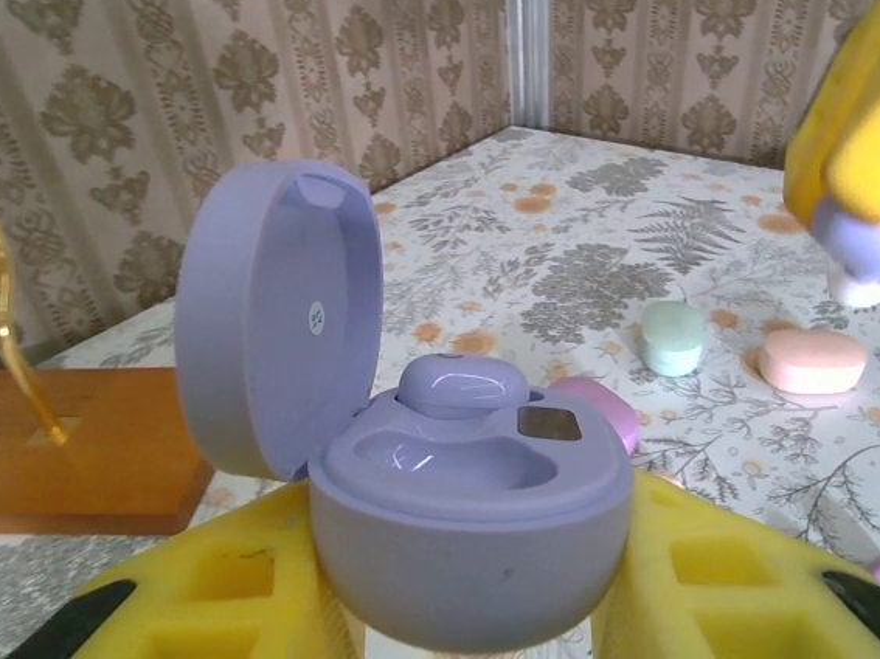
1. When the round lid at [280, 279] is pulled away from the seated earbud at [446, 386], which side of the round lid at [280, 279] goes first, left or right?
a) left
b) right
a) left
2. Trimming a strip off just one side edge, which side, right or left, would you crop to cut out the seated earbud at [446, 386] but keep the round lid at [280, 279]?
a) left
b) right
b) right
